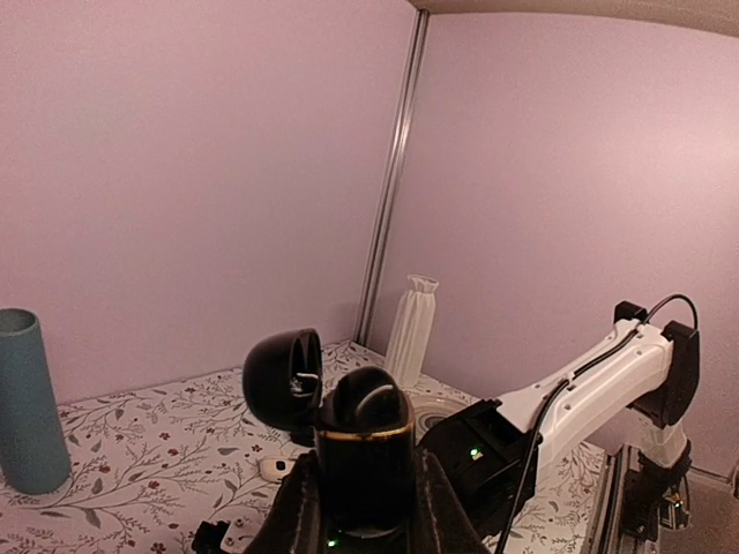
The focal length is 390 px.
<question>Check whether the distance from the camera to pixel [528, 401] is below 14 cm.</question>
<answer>no</answer>
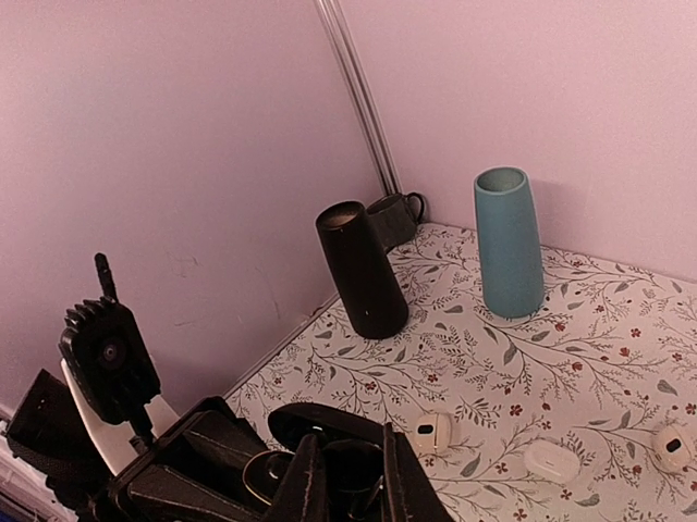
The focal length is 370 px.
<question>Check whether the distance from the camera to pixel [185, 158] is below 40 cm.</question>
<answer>no</answer>
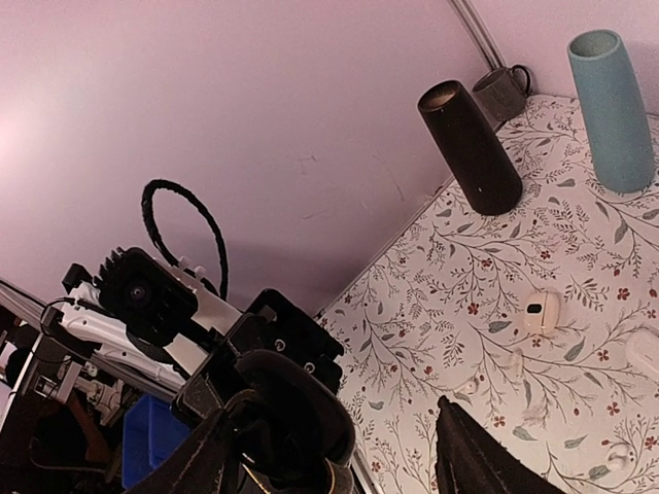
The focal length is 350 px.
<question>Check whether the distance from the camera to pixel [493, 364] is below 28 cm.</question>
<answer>no</answer>
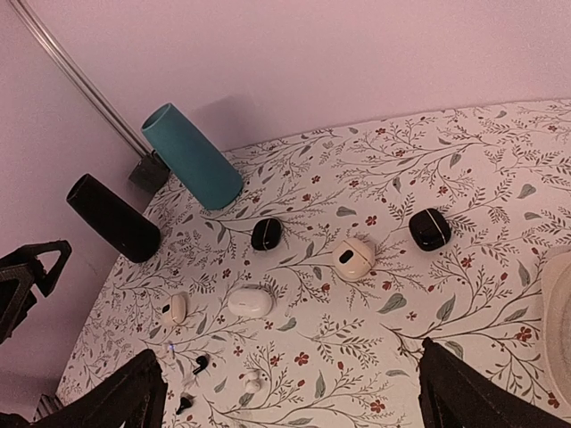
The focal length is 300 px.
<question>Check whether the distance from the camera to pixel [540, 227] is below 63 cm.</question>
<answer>yes</answer>
